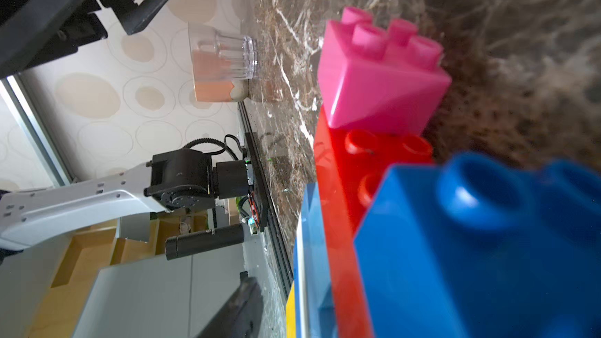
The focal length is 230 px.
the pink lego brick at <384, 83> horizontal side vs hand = right
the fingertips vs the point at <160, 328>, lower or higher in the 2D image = higher
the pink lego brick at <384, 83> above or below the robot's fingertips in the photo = above
